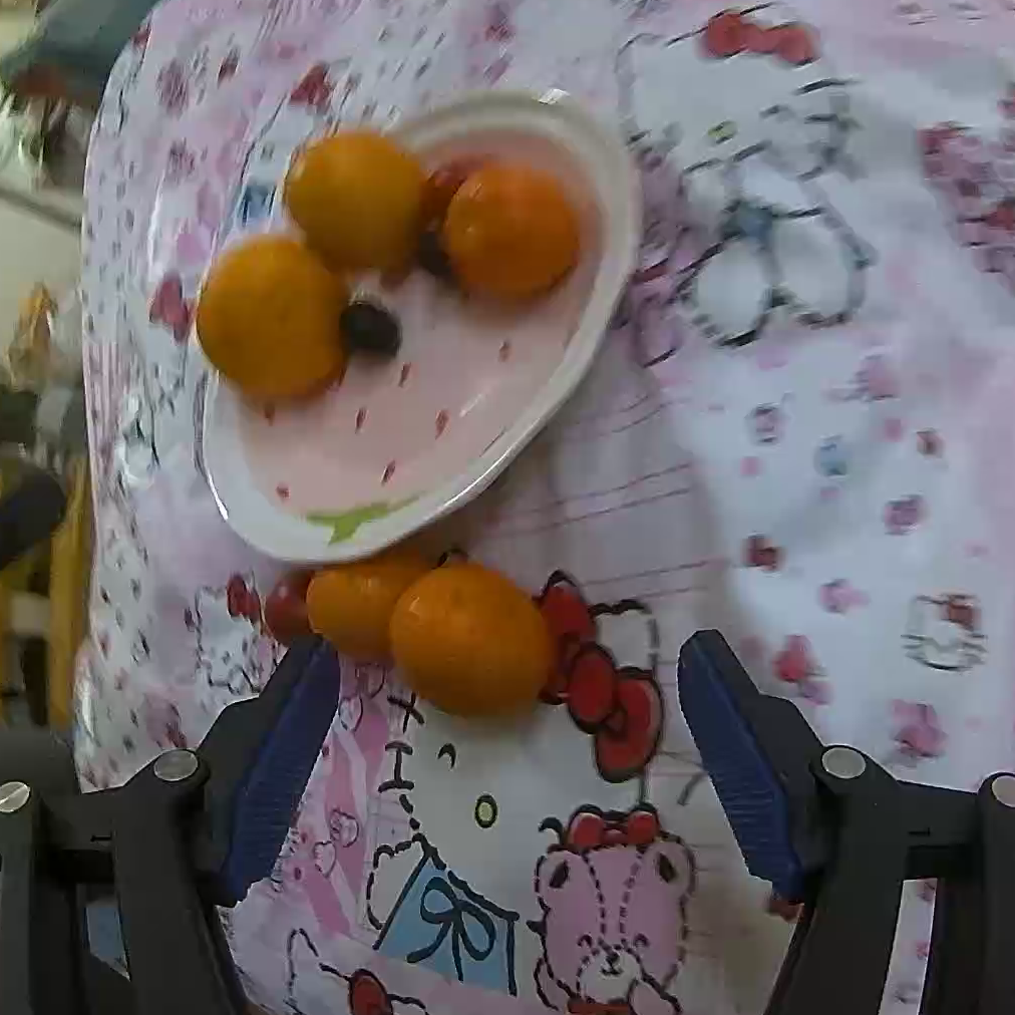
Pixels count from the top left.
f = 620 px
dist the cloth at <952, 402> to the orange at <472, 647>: 5 in
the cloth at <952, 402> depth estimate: 5 in
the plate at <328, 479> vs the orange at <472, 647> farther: the plate
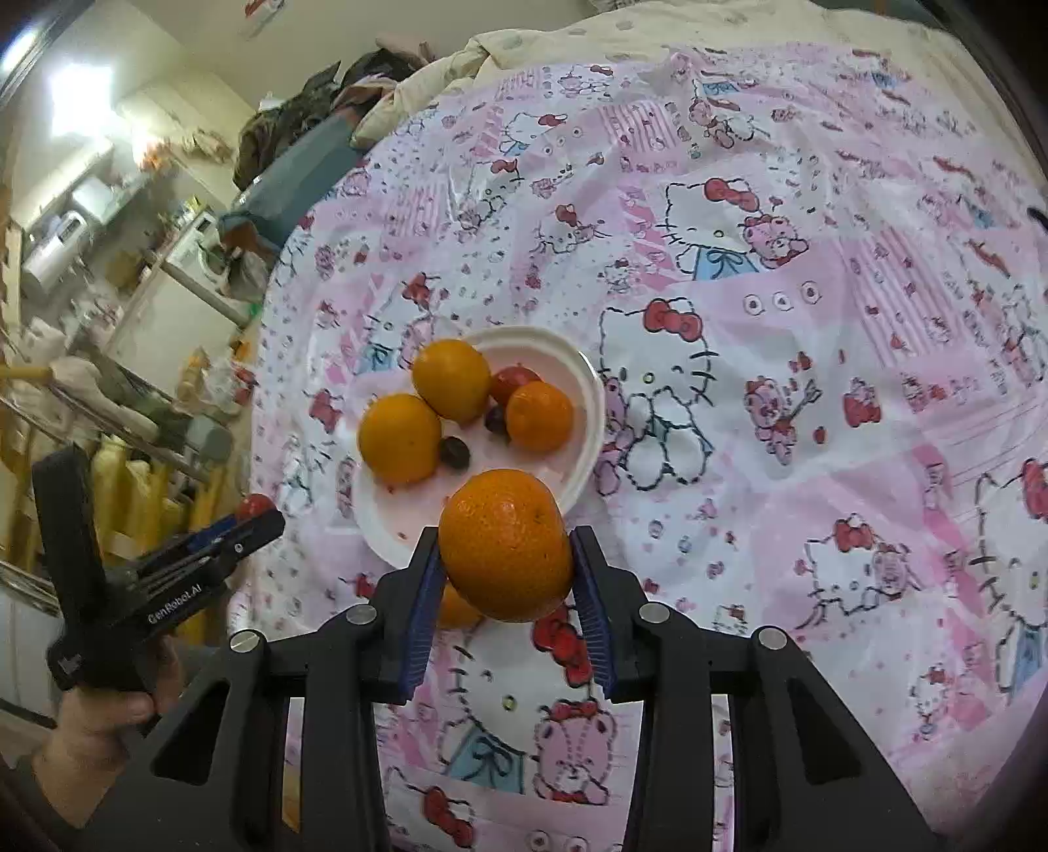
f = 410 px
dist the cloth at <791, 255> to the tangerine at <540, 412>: 9 in
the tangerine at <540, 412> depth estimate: 10 in
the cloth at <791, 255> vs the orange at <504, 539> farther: the cloth
